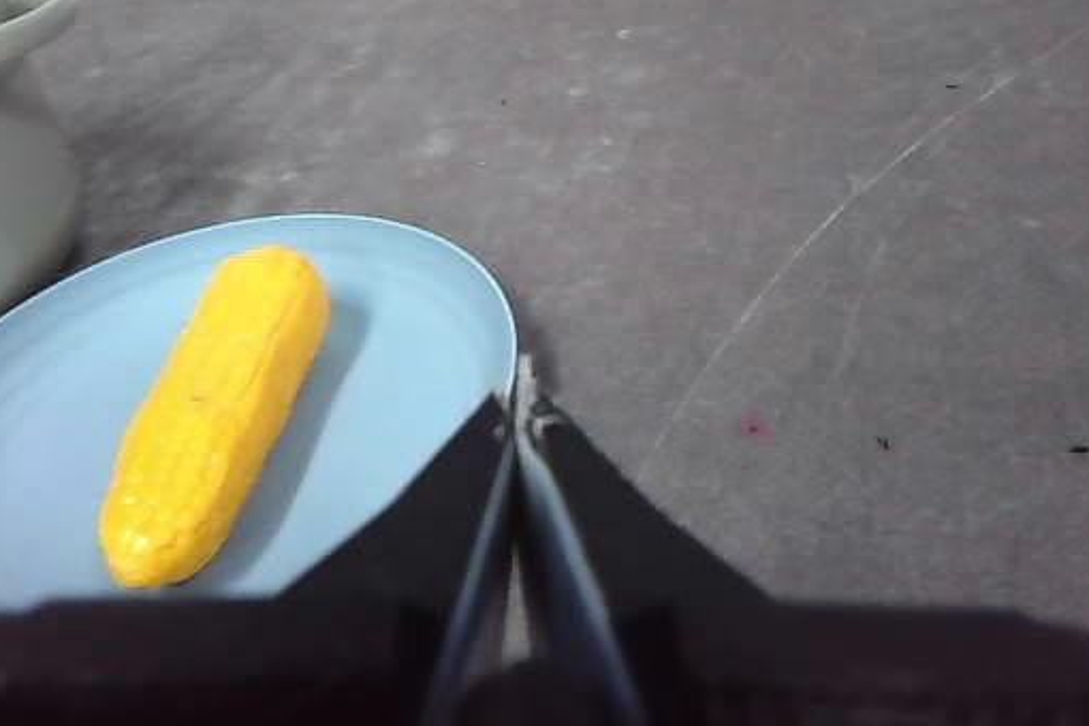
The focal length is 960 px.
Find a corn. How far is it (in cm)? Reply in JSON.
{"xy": [210, 421], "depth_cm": 27.2}
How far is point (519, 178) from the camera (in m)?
0.447
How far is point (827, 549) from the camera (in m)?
0.255
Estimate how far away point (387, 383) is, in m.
0.328
